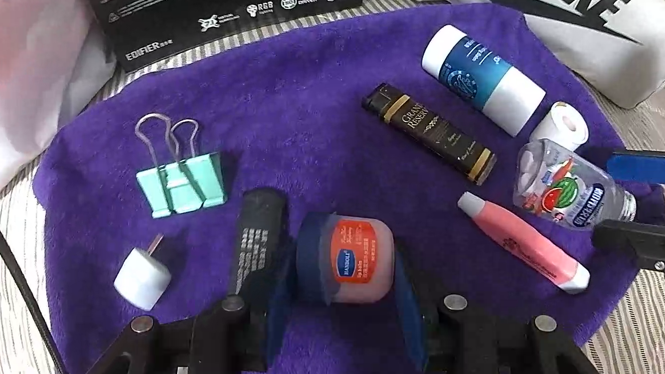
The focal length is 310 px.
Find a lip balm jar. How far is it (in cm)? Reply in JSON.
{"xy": [346, 255], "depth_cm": 10.4}
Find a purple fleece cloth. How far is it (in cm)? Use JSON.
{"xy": [279, 104], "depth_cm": 17.3}
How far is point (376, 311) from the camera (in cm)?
12.4
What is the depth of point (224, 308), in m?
0.07
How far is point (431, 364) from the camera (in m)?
0.07
